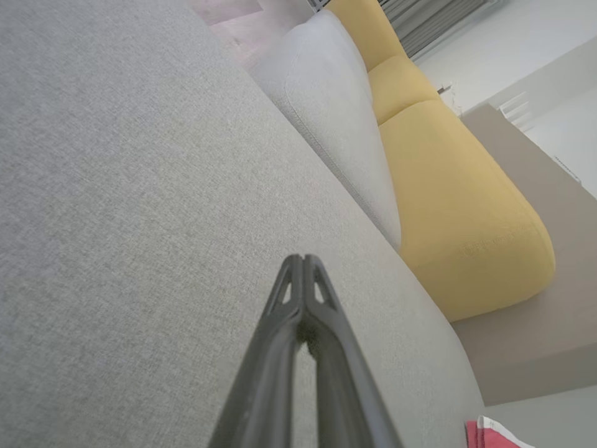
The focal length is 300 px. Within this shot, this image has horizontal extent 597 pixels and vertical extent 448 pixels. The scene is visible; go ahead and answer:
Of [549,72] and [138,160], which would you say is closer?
[138,160]

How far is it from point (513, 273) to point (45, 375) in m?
0.97

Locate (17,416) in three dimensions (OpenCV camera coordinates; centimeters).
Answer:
(-11.0, 7.5, 11.0)

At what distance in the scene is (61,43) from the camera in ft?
0.63

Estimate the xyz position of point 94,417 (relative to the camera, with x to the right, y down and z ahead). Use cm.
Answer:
(-9.1, 8.6, 12.8)

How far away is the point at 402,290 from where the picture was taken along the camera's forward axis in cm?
47.3

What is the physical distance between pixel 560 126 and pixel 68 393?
2.29 meters

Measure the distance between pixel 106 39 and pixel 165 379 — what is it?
240mm

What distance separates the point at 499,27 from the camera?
246.5 cm

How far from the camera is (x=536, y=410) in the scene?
88.1 cm

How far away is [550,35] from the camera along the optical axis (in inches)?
73.62

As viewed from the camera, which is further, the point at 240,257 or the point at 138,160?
the point at 240,257

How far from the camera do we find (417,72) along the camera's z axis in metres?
2.04

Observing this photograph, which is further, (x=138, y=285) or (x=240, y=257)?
(x=240, y=257)

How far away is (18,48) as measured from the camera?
16.8cm

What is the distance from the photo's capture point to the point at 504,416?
3.006 ft

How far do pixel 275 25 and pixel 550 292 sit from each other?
229.7 centimetres

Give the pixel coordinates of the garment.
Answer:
[490, 434]
